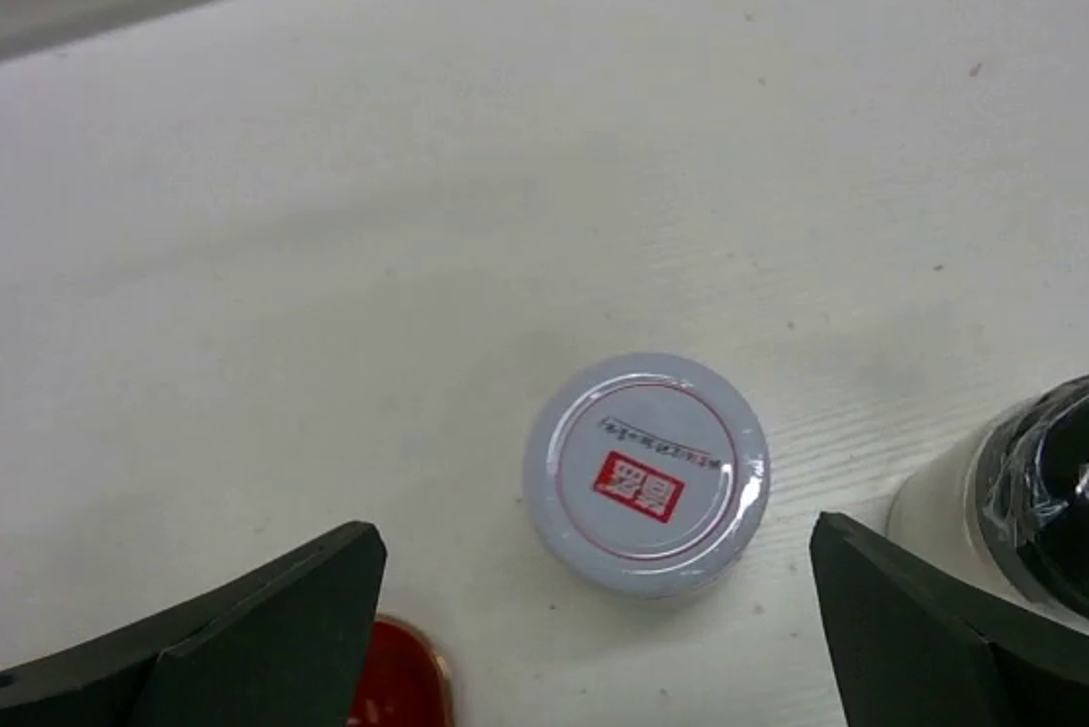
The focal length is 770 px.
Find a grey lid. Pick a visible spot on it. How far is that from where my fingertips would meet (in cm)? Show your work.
Where the fingertips would meet: pixel (594, 536), depth ≈ 14.9 cm
Grey lid: pixel (645, 473), depth ≈ 19.0 cm
Forward = object depth - fingertip depth = 19.0 - 14.9 = 4.1 cm
Right of the fingertips ≈ 1.1 cm
Down from the fingertips ≈ -1.0 cm
Straight-line distance = sqrt(forward^2 + right^2 + down^2) = sqrt(4.1^2 + 1.1^2 + (-1.0)^2) = 4.4 cm
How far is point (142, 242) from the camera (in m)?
0.33
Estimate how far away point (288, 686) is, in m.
0.11
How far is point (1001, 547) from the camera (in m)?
0.17
